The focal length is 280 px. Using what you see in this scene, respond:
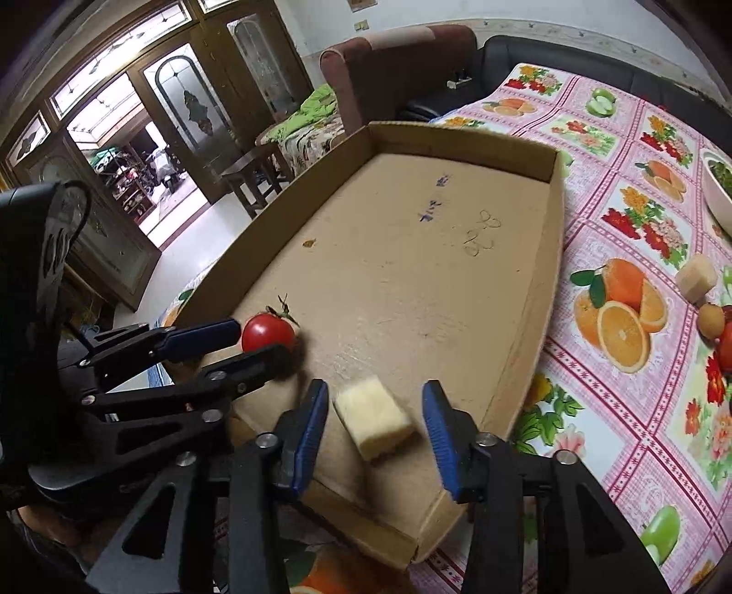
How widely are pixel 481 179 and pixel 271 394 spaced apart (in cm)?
23.8

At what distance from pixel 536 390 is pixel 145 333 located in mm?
218

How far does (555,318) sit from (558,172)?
0.399 ft

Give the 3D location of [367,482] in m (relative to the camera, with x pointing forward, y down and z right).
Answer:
(0.120, 0.082, -0.003)

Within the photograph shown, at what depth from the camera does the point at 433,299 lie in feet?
0.54

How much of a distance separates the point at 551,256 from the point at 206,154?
3088mm

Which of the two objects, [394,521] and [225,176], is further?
[225,176]

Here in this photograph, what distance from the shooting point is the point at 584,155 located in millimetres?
210

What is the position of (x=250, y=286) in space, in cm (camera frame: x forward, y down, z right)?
(21.1, -2.3, -9.9)

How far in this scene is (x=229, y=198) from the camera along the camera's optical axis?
2.32 m

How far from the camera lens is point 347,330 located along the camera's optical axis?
167 millimetres

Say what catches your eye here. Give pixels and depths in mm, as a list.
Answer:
- shallow cardboard box [549,256]: 136 mm
- pale yellow fruit chunk [373,418]: 110 mm
- red tomato [268,332]: 148 mm

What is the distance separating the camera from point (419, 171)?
0.24 m

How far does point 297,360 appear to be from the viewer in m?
0.17

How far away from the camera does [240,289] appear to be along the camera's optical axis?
20.5cm

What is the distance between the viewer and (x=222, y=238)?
1.92 m

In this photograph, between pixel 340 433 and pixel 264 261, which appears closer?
pixel 340 433
